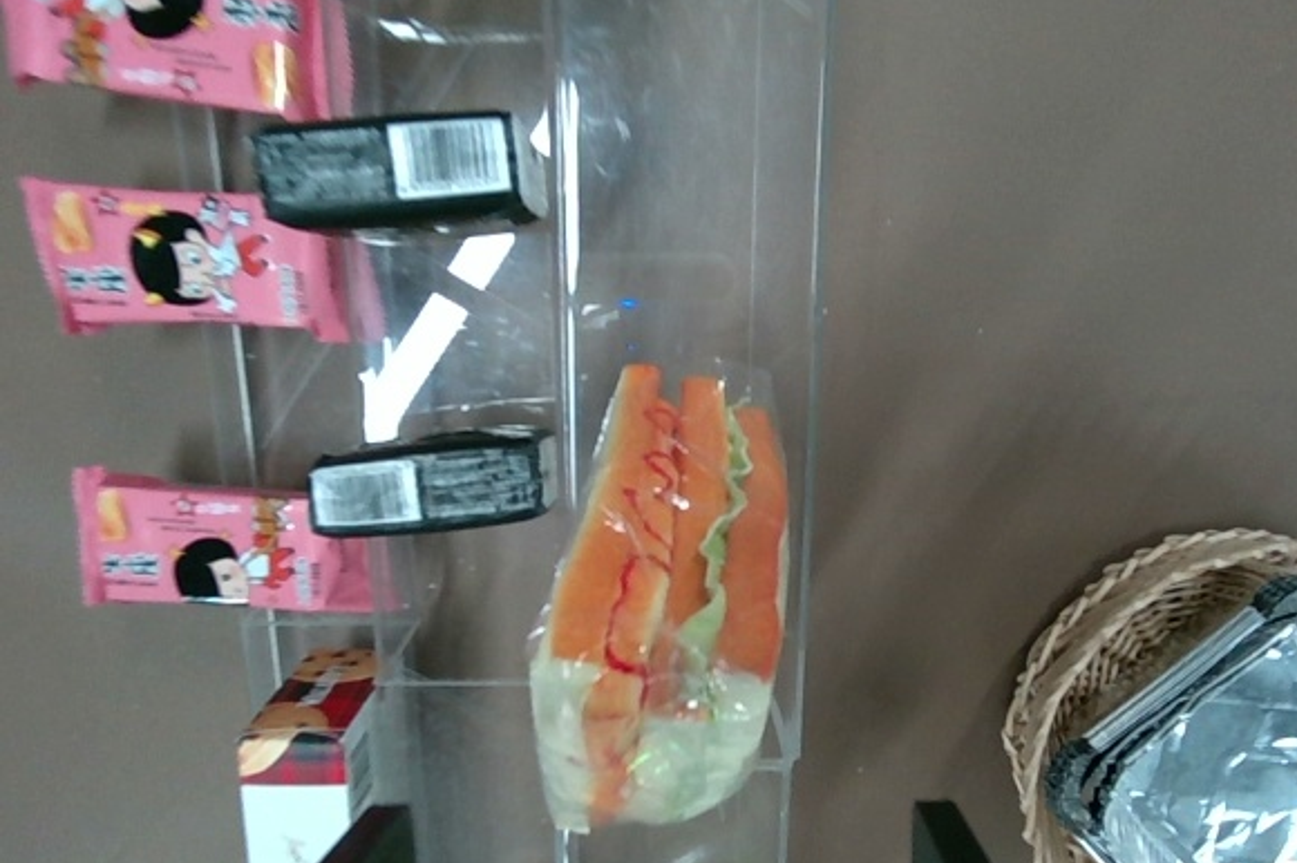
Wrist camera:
Physically, the pink packet at (162,542) is about eleven centimetres in length.
To grasp the pink packet at (162,542), the gripper must open about five centimetres.
